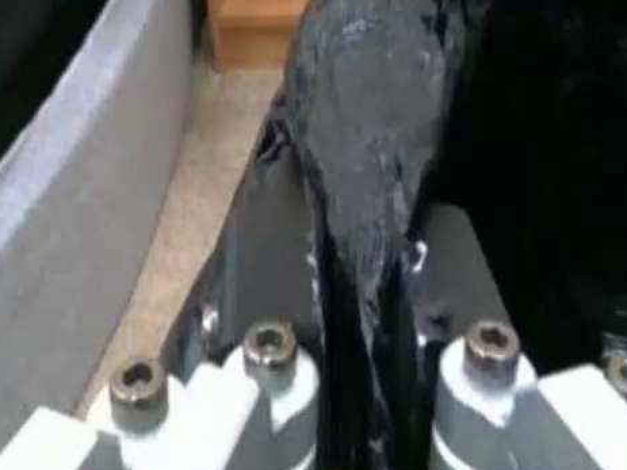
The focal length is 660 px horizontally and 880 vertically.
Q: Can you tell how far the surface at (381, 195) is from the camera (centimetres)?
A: ~11.0 cm
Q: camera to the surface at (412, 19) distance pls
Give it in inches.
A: ~5.0 in
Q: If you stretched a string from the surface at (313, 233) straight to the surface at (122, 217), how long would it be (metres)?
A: ~0.579 m
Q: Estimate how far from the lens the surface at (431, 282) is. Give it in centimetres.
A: ~10.4 cm
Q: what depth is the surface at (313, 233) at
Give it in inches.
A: ~4.3 in
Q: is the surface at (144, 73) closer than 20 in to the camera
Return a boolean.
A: false
